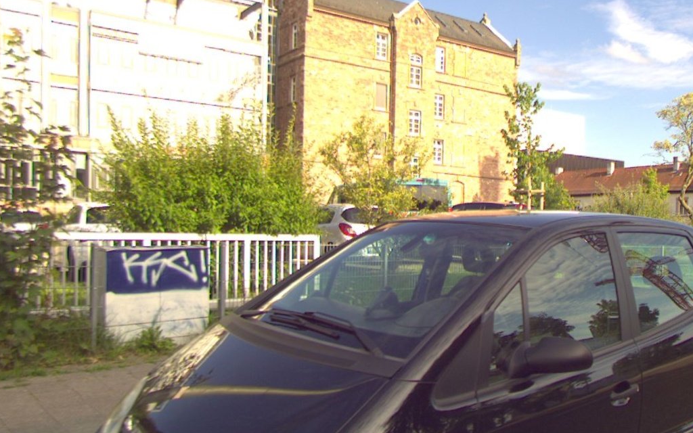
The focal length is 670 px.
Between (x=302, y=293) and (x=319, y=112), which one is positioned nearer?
(x=302, y=293)

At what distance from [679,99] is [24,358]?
1669 cm

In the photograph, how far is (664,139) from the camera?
16936 millimetres

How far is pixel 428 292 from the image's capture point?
3.19 meters

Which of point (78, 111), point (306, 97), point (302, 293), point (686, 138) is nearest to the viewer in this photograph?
point (302, 293)

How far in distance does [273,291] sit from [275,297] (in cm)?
3

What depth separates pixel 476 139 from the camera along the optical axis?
60.1 meters

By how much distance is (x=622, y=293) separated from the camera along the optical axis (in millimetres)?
3025

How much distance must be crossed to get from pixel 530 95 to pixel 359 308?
1157 cm

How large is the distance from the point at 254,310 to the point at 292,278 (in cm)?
24

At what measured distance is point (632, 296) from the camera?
3.19 meters

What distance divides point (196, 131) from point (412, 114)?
46703 millimetres

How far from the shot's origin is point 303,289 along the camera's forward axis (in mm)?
3432

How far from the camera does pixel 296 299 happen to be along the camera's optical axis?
3299 millimetres

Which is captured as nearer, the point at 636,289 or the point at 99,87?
the point at 636,289

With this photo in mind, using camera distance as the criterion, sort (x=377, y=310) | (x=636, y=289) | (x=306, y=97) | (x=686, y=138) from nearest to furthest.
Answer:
(x=636, y=289) → (x=377, y=310) → (x=686, y=138) → (x=306, y=97)

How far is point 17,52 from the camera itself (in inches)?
254

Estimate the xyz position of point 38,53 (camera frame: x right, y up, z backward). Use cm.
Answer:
(-258, 133, -608)

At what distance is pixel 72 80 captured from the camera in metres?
44.1

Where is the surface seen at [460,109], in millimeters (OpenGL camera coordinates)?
(10250, 9091, -59111)

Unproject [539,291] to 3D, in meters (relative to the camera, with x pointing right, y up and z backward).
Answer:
(1.27, -0.47, -4.28)

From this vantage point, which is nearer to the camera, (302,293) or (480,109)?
(302,293)

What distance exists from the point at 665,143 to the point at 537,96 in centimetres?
487
